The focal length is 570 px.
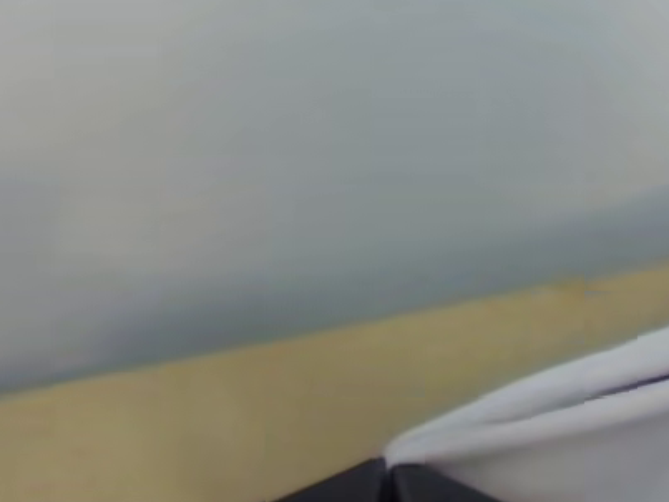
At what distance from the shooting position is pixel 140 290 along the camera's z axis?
369mm

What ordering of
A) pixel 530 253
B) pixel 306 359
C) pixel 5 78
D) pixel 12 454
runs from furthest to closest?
pixel 530 253
pixel 306 359
pixel 12 454
pixel 5 78

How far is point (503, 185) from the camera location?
0.438 m

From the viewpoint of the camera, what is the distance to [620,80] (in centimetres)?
41.8

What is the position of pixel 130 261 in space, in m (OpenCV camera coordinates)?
(-0.132, 0.004, 0.354)

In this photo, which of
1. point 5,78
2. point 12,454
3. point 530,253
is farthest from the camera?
point 530,253

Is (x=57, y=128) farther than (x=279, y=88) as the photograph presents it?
No

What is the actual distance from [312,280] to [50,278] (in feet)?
0.613

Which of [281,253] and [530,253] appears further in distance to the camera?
[530,253]

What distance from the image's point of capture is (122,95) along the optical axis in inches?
11.63

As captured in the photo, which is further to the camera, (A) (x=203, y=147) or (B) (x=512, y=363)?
(B) (x=512, y=363)

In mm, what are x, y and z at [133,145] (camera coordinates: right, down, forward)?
(-116, -63, 314)

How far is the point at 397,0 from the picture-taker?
12.67 inches

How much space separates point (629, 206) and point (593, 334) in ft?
0.572

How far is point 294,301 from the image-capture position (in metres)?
0.424

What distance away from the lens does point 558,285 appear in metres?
0.465

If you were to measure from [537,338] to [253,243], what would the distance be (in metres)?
0.221

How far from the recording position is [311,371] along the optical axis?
1.233ft

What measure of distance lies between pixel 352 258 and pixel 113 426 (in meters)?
0.206

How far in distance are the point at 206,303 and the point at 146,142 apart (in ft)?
0.422

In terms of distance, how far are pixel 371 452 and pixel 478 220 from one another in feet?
0.702

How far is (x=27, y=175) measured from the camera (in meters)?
0.296

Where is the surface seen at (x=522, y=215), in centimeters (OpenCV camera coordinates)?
(15.7, -3.2, 46.5)
